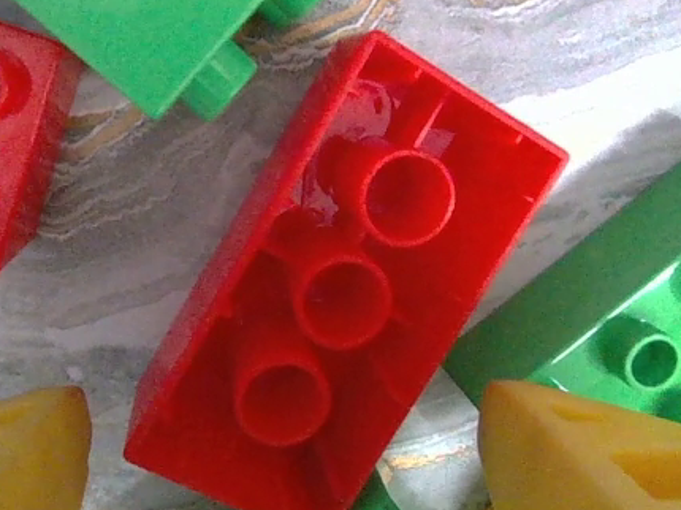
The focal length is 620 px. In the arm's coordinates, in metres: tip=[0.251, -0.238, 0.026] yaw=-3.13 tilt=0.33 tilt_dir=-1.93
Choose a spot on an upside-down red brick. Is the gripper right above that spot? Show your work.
Upside-down red brick: pixel (349, 281)
Where the gripper would land: (284, 420)
Error right in the image ≈ 0.009 m
Error up in the image ≈ 0.021 m
Image right, in the arm's axes = (cos(yaw), sin(yaw)) = (cos(-3.13), sin(-3.13)) = (-1.000, -0.012)
Image up, in the arm's axes = (-sin(yaw), cos(yaw)) = (0.012, -1.000)
Move = error right × image right + error up × image up = 0.009 × (-1.000, -0.012) + 0.021 × (0.012, -1.000) = (-0.009, -0.021) m
Goal = tip + move = (0.251, -0.238) + (-0.009, -0.021) = (0.242, -0.259) m
Distance to move = √((-0.009)² + (-0.021)²) = 0.023 m
Lined up (within 0.02 m)? 0.023 ≥ 0.02, so no
